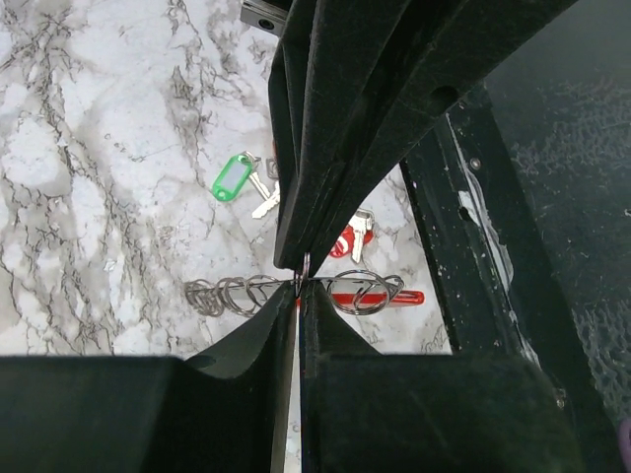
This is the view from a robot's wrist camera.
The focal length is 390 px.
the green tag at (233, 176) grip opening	2.4 cm
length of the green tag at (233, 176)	5.0 cm
